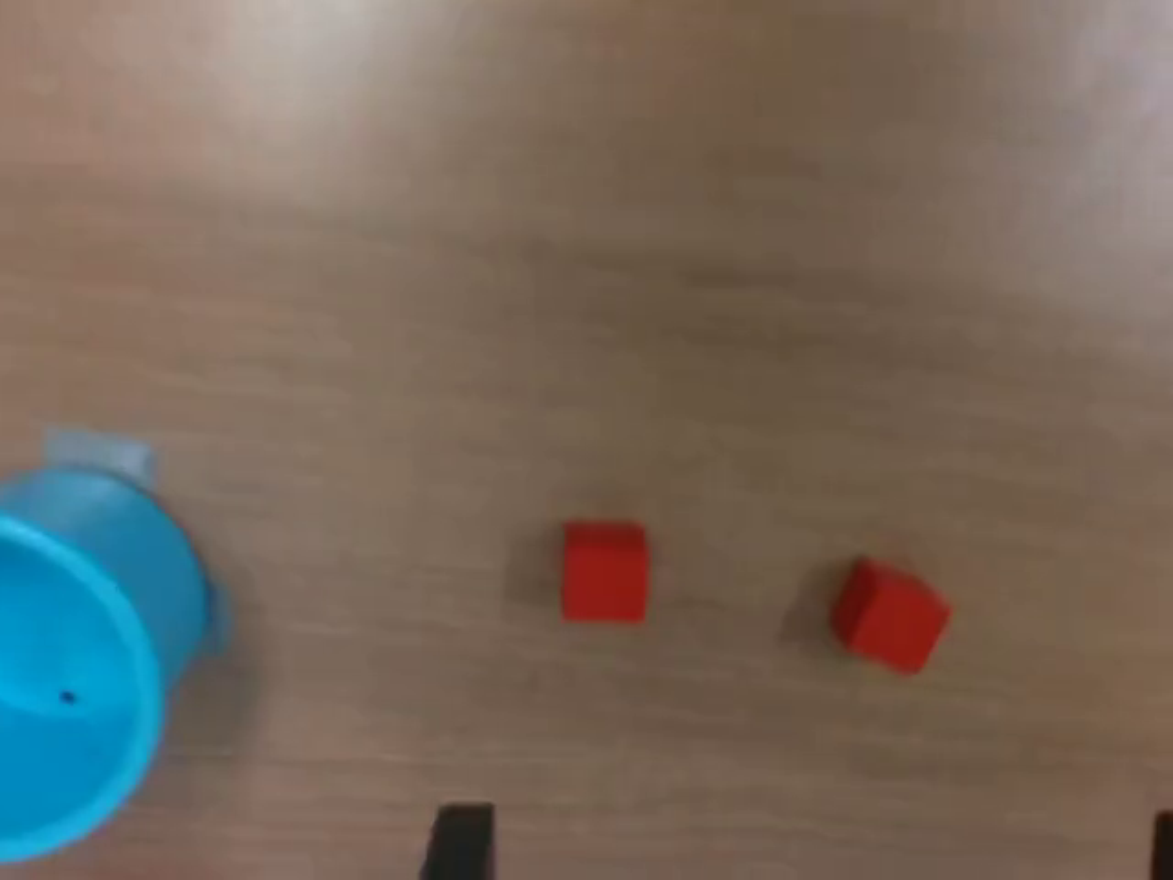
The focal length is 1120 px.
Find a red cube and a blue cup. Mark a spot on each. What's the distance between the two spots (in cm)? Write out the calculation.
Red cube: pixel (889, 618), depth ≈ 35.1 cm
Blue cup: pixel (103, 585), depth ≈ 28.5 cm
Difference across the image ≈ 21.7 cm
Depth difference = 35.1 − 28.5 = 6.6 cm
Distance = √(difference across the image² + depth difference²) = √(21.7² + 6.6²) = 22.7 cm
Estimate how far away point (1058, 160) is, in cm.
34.9
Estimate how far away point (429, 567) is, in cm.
36.7
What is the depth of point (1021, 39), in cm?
34.1
